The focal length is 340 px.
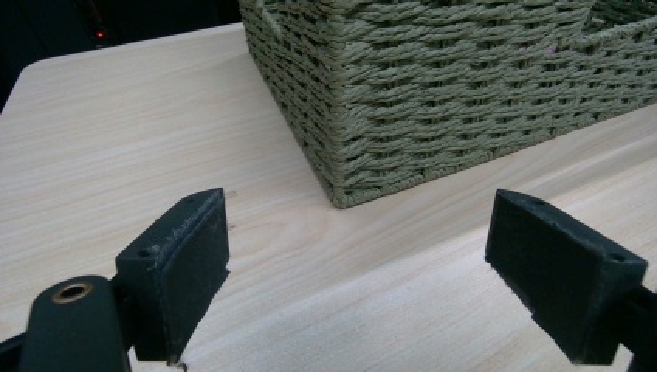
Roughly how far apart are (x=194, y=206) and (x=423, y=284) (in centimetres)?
13.2

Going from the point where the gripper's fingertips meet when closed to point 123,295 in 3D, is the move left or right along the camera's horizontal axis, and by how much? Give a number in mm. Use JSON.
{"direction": "left", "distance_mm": 51}

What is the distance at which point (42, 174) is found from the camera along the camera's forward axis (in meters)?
0.251

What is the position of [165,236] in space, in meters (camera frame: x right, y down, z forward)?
(-0.036, 0.011, 0.073)

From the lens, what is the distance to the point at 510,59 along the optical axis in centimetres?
18.9

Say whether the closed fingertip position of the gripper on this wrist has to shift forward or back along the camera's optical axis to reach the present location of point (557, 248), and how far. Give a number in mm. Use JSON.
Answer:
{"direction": "back", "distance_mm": 38}

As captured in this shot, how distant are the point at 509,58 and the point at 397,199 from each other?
0.103m

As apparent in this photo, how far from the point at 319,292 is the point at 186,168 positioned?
0.463 ft

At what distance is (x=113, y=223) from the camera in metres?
0.215

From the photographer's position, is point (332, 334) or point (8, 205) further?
point (8, 205)

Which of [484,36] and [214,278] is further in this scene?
[484,36]

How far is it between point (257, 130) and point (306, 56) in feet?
0.336

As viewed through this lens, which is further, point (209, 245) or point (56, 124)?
point (56, 124)

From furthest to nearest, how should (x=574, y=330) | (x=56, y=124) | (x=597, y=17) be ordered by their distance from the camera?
(x=597, y=17), (x=56, y=124), (x=574, y=330)

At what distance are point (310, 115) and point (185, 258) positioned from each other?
0.150 metres

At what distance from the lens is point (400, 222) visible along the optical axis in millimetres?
205

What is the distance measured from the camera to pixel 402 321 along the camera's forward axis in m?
0.164

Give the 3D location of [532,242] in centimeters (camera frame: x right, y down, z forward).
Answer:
(5.0, 1.4, 8.2)

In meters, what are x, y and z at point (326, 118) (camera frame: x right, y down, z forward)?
(-0.001, -0.037, 0.184)

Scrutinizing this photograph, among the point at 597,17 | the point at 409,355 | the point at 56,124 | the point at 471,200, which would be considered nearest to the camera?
the point at 409,355

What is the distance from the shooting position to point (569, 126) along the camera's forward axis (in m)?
0.247

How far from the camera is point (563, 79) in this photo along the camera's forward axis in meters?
0.215

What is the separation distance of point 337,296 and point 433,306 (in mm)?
49

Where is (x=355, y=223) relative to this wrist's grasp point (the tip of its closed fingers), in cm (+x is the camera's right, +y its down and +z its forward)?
(0.7, 1.6, 9.3)

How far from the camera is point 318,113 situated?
196 millimetres

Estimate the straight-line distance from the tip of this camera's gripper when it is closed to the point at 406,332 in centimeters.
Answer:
8.3

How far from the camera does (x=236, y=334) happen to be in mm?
164
